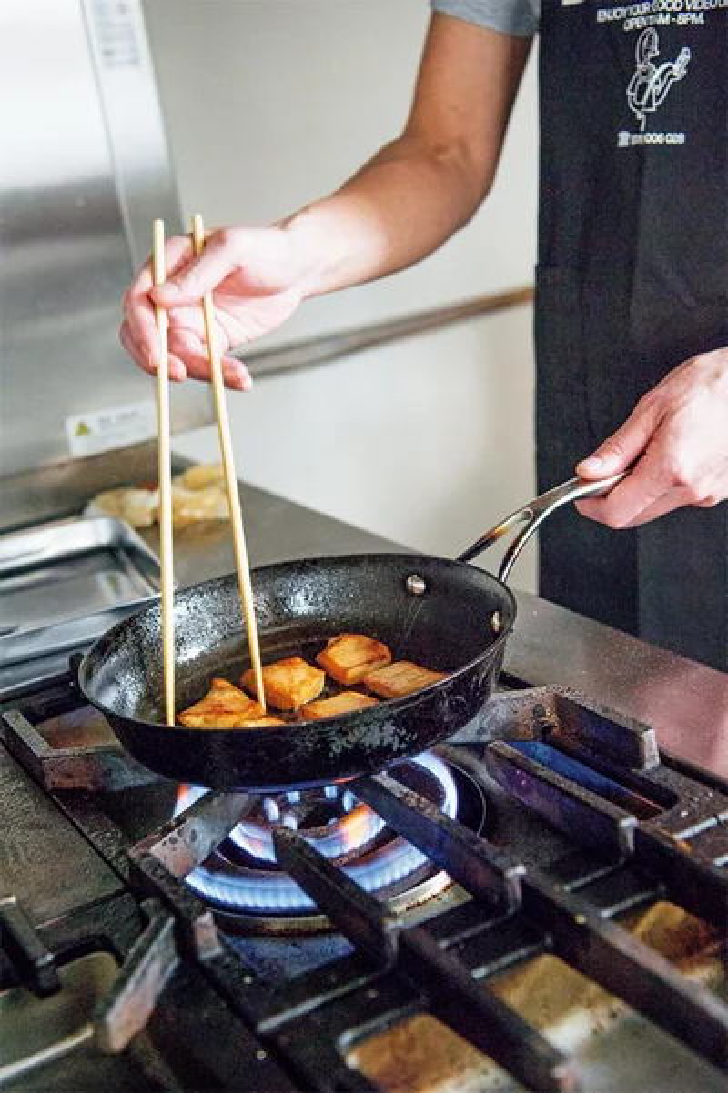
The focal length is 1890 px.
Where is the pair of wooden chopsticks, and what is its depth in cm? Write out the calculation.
Location: (166, 479)
Opposite edges: (173, 722), (195, 217)
Size in the image = √((195 − 173)² + (722 − 217)²) = 505 px
True size ≈ 29.7 cm
Depth = focal length × true size / size in the image = 1890 × 29.7 / 505 = 111.2 cm
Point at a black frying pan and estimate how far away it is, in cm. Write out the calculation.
Location: (301, 626)
Opposite edges: (111, 721), (617, 477)
Size in the image = √((617 − 111)² + (721 − 477)²) = 562 px
True size ≈ 35.3 cm
Depth = focal length × true size / size in the image = 1890 × 35.3 / 562 = 118.7 cm
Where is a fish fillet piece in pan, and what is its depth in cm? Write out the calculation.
Location: (226, 710)
Opposite edges: (184, 710), (283, 722)
Size in the image = √((283 − 184)² + (722 − 710)²) = 100 px
True size ≈ 6.0 cm
Depth = focal length × true size / size in the image = 1890 × 6.0 / 100 = 113.4 cm
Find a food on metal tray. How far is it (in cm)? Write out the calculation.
Location: (184, 499)
Opposite edges: (86, 510), (224, 491)
Size in the image = √((224 − 86)² + (510 − 491)²) = 139 px
True size ≈ 12.1 cm
Depth = focal length × true size / size in the image = 1890 × 12.1 / 139 = 164.5 cm
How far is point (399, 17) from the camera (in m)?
1.97
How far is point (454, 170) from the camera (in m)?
1.62
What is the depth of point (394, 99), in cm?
199.8
